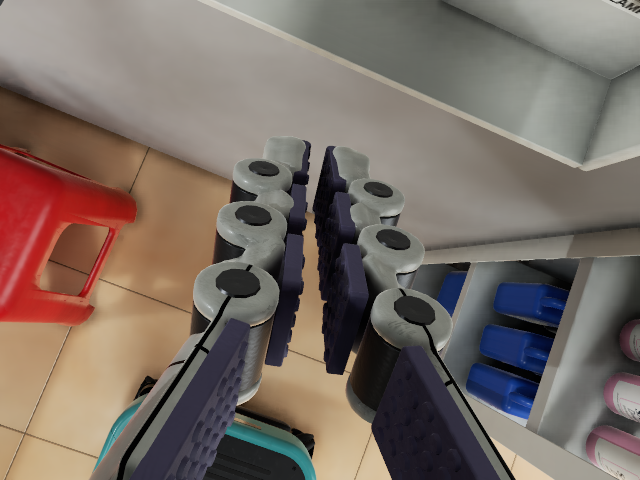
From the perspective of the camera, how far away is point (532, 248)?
81.9 cm

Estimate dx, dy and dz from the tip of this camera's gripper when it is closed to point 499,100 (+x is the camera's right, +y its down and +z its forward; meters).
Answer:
(0.106, -0.070, 0.157)

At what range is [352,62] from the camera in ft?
0.968

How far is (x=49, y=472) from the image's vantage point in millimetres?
1317

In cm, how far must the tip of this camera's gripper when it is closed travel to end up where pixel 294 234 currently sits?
3.9

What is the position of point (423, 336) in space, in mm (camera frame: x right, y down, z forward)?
(18, 17, 91)

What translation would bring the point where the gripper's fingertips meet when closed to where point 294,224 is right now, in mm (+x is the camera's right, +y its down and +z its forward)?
(-4, 7, -31)

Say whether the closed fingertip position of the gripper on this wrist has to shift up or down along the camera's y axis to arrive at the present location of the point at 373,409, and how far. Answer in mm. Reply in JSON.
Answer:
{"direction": "down", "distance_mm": 43}

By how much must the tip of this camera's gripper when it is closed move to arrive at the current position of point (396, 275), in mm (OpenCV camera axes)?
(19, 18, -37)

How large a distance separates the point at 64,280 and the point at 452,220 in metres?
0.989

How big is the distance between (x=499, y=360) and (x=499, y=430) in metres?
0.220

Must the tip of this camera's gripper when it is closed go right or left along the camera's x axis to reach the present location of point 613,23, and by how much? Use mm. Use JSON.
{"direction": "right", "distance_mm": 151}

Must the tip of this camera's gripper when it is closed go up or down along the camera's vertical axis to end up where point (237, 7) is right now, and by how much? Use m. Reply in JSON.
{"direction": "up", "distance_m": 0.116}

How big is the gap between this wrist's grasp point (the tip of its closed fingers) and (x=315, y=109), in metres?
0.517

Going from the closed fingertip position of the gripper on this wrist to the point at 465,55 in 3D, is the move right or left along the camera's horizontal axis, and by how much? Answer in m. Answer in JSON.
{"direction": "right", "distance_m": 0.086}

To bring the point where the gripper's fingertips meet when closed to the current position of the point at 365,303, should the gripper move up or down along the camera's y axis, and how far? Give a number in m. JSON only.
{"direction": "down", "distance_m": 0.023}

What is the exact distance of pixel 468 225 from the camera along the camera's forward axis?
0.919m

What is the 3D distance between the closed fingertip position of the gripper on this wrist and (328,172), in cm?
1.0

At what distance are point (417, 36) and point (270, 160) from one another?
0.658ft

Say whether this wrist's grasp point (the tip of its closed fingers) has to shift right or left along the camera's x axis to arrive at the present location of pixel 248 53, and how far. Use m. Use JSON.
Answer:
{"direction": "left", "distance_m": 0.073}
